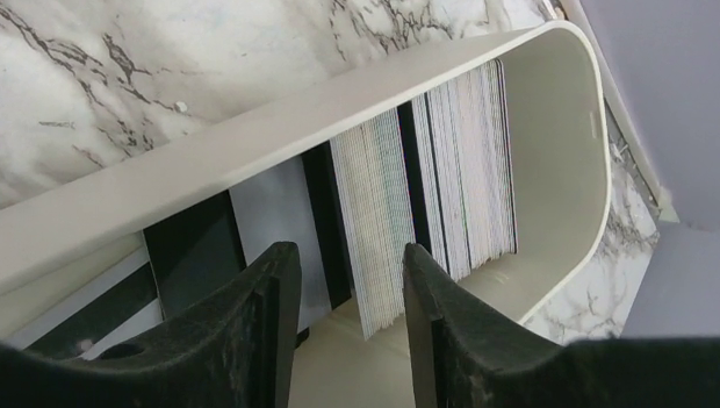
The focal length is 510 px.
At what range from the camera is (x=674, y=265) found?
0.471 meters

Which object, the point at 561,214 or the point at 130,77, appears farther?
the point at 561,214

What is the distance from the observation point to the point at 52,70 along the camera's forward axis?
0.505 ft

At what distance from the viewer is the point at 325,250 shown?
0.695 ft

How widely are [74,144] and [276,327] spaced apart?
98 millimetres

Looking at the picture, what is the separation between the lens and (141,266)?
0.172 metres

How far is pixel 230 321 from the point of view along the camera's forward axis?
88 mm

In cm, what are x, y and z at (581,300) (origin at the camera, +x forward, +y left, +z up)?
(38.0, -16.7, -7.3)

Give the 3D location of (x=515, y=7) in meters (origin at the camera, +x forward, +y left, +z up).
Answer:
(0.287, -0.090, 0.114)

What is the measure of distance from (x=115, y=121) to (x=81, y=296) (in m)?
0.058

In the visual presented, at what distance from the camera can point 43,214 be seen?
130 mm

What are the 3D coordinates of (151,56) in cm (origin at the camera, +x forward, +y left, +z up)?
(17.1, 7.1, 5.0)

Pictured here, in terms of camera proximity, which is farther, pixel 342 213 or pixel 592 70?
pixel 592 70

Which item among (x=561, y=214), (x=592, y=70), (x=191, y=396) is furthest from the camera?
(x=561, y=214)

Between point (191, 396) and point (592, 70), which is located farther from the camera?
point (592, 70)

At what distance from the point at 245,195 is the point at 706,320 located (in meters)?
0.432

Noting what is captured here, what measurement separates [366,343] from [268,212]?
6.2 cm

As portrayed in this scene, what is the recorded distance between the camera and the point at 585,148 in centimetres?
21.3

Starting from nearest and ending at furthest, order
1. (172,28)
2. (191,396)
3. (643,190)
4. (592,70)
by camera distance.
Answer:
(191,396), (172,28), (592,70), (643,190)

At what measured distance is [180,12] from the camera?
174mm

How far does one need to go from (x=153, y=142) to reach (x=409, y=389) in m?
0.122

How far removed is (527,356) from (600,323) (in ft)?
1.266

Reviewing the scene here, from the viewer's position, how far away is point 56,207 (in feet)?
0.436
